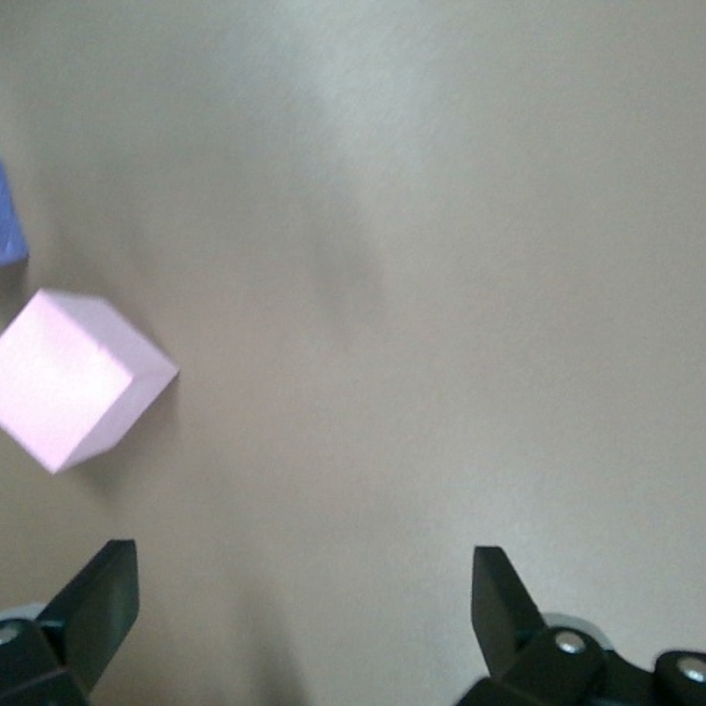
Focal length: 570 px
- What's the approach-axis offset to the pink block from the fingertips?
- 9.8 centimetres.
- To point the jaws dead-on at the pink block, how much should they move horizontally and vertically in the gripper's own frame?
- Left 11.3 centimetres, up 4.6 centimetres.
